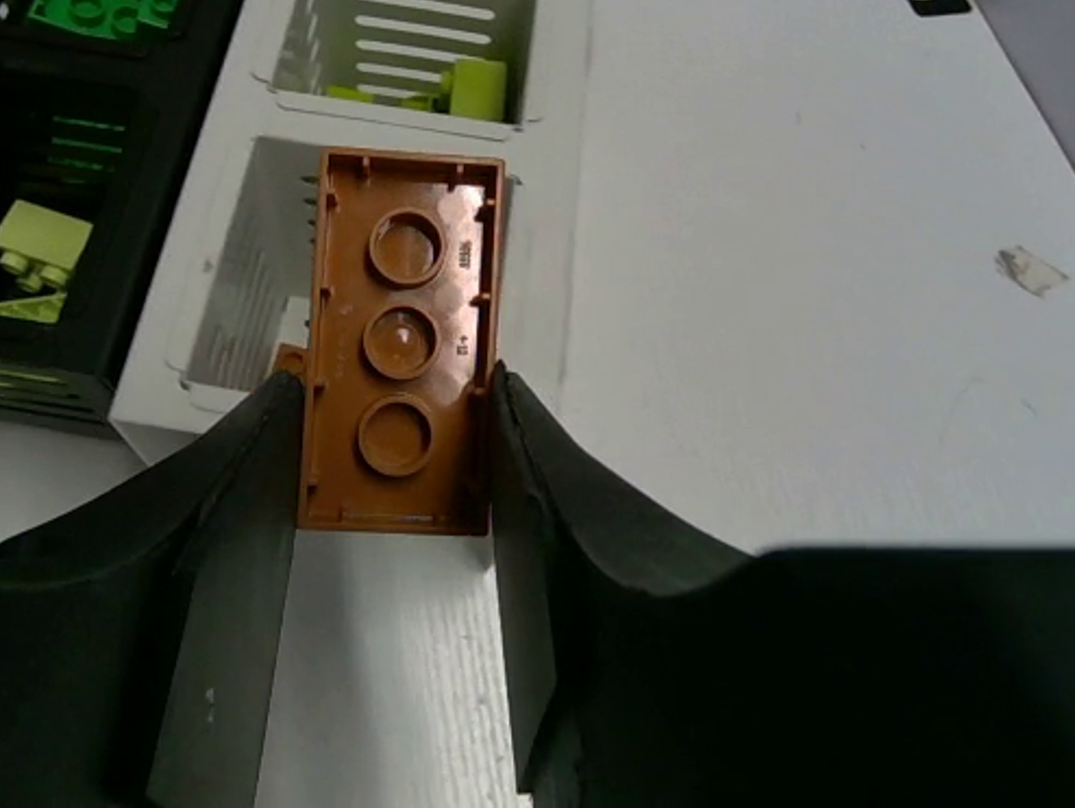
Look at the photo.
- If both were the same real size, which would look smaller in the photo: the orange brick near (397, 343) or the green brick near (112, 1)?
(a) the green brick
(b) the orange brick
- (a)
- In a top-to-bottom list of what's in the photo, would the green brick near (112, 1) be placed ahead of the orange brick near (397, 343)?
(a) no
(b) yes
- (b)
